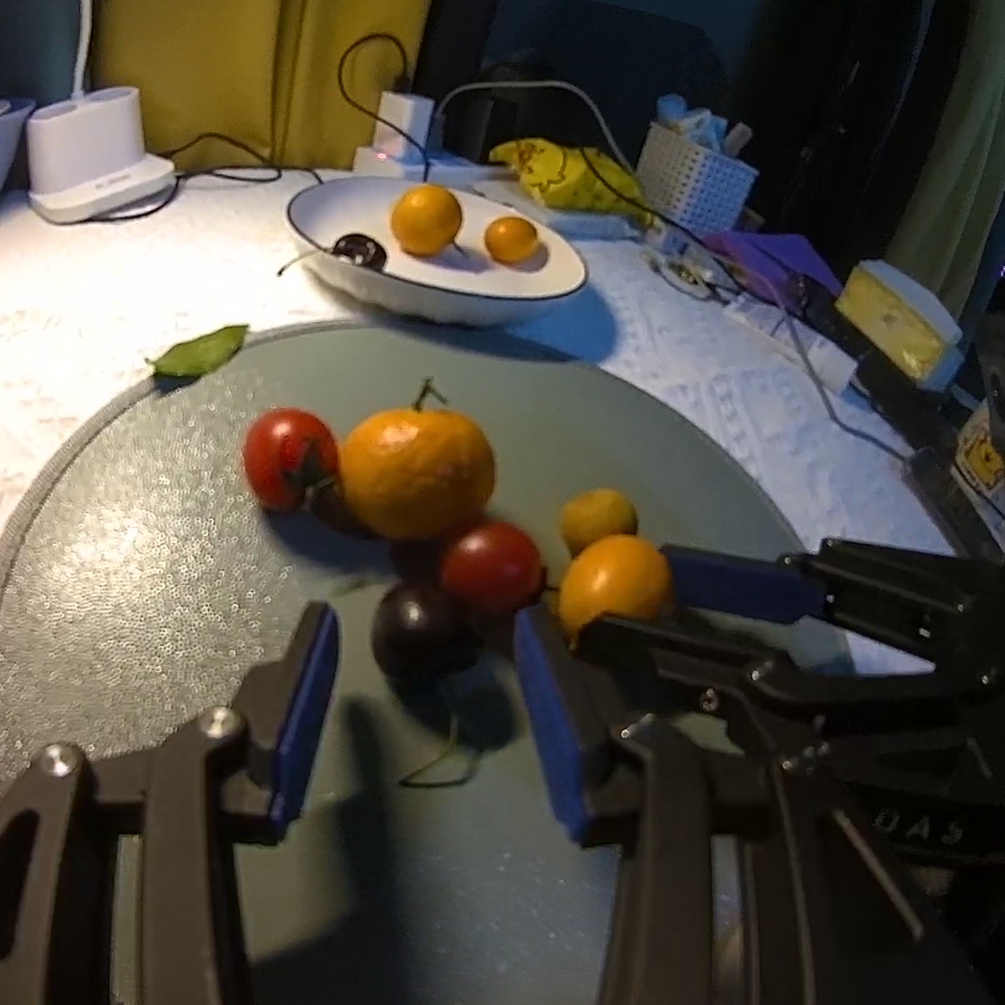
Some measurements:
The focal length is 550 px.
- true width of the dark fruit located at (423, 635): 1.0 in
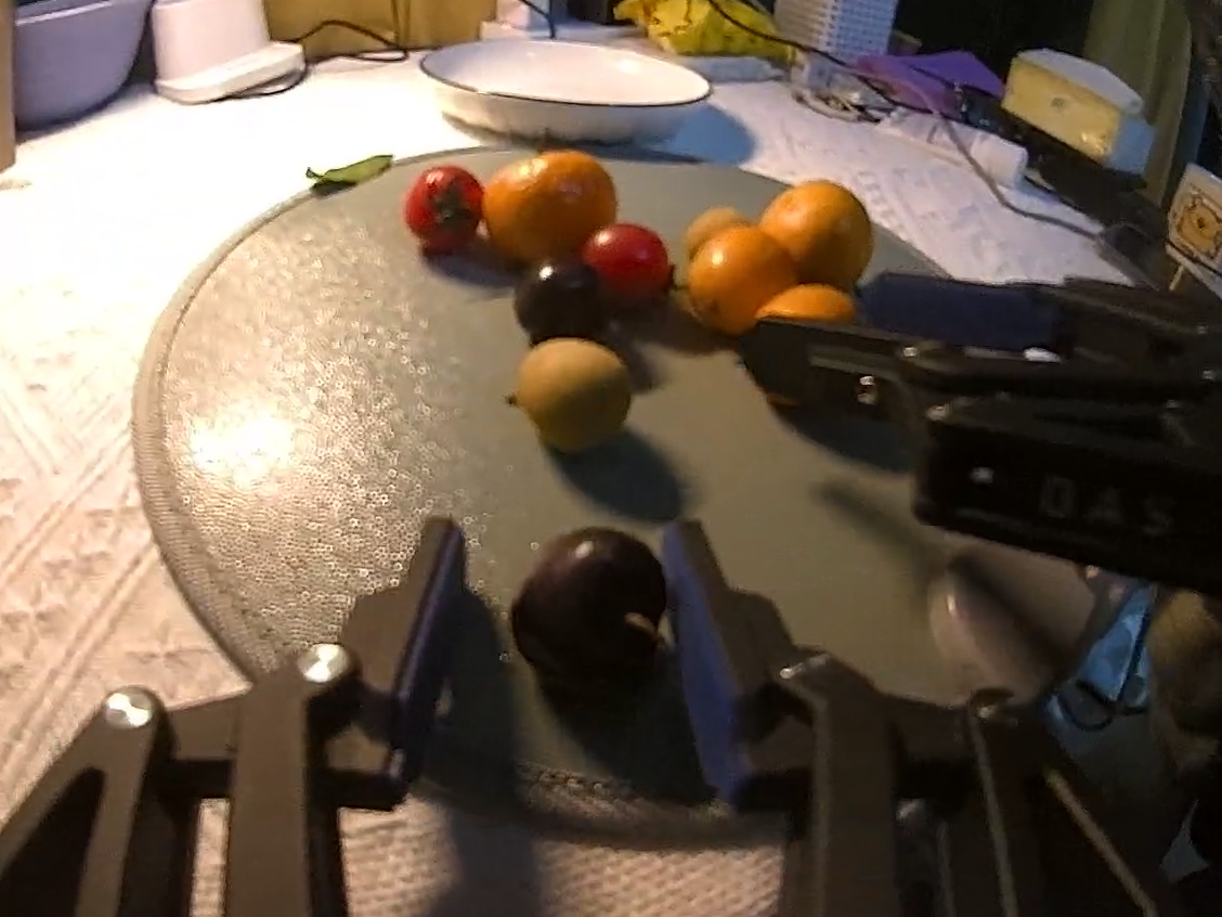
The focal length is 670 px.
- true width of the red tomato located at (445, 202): 1.0 in
